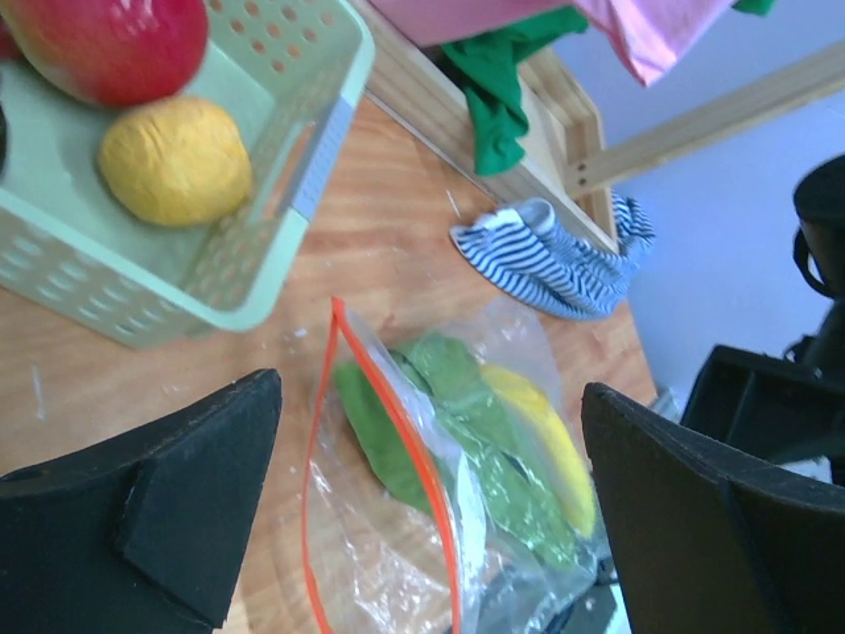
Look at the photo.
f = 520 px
Should a person facing the camera turn left to look at the pale green basket @ (285, 65)?
no
Should a rope on the pale green basket @ (285, 65) be pulled rightwards to centre it in the frame?
yes
